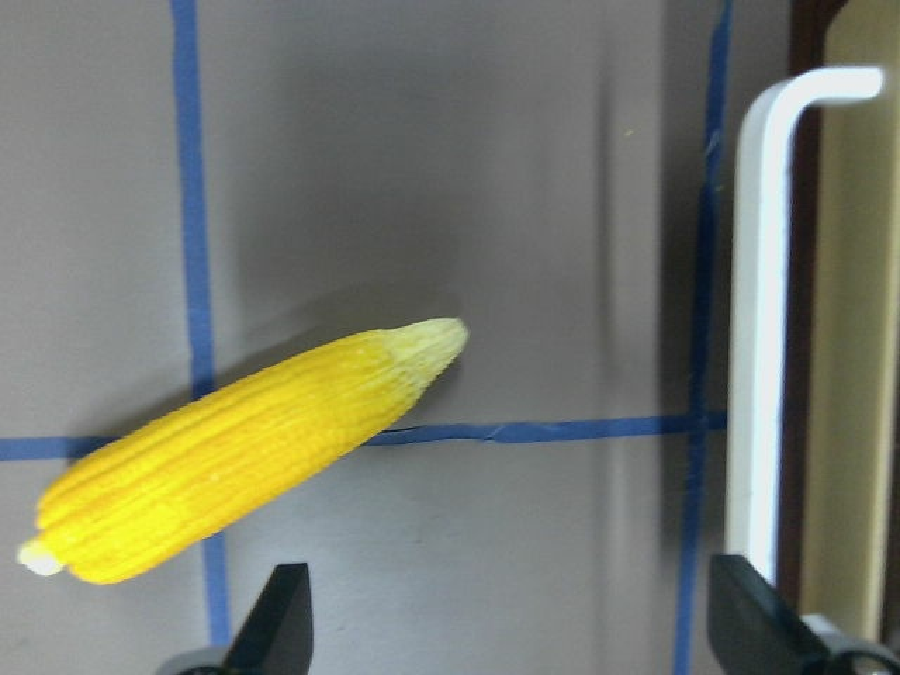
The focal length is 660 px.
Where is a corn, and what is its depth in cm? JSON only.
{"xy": [158, 491], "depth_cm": 25.2}
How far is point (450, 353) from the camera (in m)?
0.290
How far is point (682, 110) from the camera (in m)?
0.321
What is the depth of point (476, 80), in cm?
29.8
